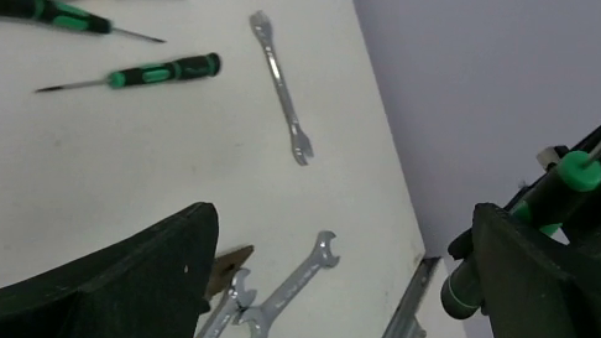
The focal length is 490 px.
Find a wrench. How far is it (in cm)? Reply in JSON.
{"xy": [282, 86], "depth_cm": 48.4}
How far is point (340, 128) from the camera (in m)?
0.598
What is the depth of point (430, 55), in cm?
77.8
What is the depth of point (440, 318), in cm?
76.7
